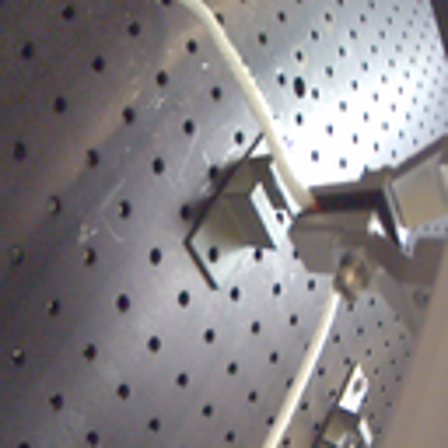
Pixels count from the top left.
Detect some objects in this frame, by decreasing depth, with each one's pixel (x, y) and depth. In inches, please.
- metal bracket: [344, 428], 10.6 in
- metal bracket: [253, 208], 7.4 in

